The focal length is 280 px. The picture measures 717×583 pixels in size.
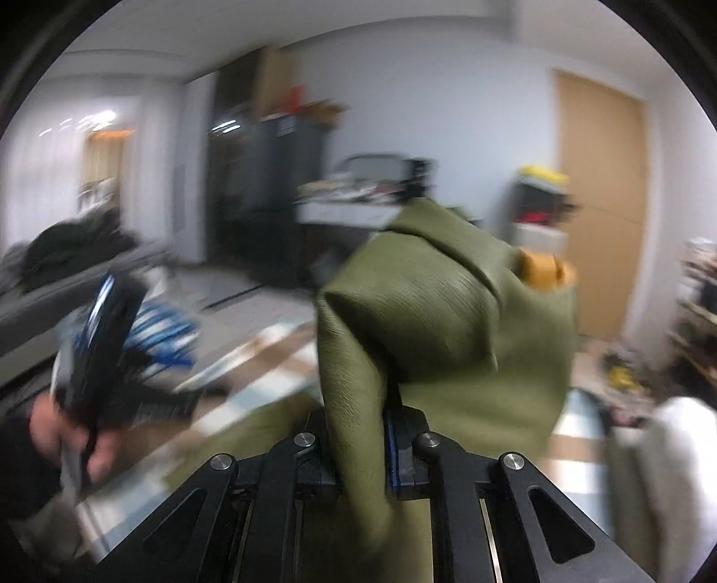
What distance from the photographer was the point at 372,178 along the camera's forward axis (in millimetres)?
1998

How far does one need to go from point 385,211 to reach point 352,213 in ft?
0.776

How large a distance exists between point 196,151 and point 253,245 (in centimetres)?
152.3

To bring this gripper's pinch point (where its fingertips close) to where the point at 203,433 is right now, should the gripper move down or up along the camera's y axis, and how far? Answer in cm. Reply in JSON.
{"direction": "down", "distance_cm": 12.2}

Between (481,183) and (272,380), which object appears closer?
(272,380)

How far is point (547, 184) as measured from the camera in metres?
1.266

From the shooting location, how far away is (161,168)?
2217mm

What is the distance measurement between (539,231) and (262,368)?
4.945 feet

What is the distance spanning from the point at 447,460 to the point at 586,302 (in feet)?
7.508

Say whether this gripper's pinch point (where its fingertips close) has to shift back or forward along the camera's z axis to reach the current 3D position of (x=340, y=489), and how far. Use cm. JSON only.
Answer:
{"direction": "back", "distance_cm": 6.2}

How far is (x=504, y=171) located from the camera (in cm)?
163.3

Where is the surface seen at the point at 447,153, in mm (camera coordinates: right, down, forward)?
(604, -1170, 1767)

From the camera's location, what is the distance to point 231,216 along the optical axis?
2.408 m

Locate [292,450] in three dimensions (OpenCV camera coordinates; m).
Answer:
(-0.022, 0.042, 0.073)

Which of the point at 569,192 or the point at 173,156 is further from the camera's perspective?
the point at 173,156

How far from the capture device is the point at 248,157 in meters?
2.056

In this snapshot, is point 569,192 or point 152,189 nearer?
point 569,192

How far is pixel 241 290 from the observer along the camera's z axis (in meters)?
2.086

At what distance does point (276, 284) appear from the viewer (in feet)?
7.491

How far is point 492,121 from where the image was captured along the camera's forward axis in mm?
1527

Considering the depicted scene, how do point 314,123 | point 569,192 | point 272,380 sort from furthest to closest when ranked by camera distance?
point 314,123 > point 569,192 > point 272,380

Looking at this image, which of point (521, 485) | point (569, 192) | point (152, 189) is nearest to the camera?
point (521, 485)

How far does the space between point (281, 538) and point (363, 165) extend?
7.565ft

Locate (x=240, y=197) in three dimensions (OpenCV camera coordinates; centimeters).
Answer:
(-118.8, -106.2, 226.3)

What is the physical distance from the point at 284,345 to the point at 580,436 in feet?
1.871

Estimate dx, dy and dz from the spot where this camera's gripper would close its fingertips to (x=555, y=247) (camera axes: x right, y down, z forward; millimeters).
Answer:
(1063, -384, 1133)

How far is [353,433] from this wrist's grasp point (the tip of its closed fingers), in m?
0.053
